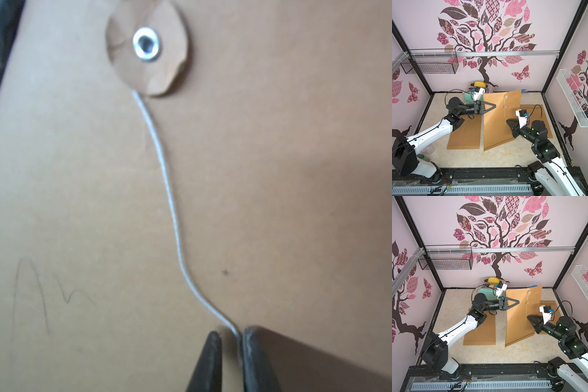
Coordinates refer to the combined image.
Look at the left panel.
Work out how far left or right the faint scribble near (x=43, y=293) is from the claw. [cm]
left 9.9
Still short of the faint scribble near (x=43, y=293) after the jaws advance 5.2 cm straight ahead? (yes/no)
no
